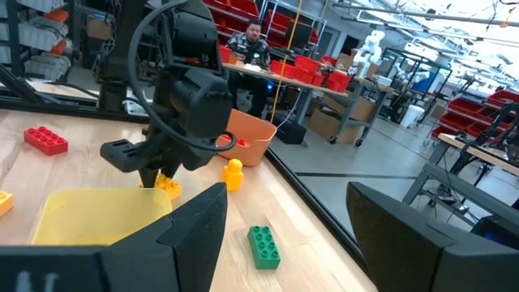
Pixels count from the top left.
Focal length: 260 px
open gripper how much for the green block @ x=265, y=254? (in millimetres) The green block @ x=265, y=254 is roughly 34 mm across.
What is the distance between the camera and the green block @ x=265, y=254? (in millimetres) The estimated depth of the green block @ x=265, y=254 from the camera is 359 mm.
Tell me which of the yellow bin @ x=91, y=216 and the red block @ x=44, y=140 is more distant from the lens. Seen from the camera, of the yellow bin @ x=91, y=216 and the red block @ x=44, y=140 the further one is the red block.
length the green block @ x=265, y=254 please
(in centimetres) The physical length of the green block @ x=265, y=254 comes to roughly 6.2 cm.
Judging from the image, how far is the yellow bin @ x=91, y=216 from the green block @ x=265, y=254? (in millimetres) The green block @ x=265, y=254 lies at a distance from the yellow bin @ x=91, y=216 of about 225 mm.
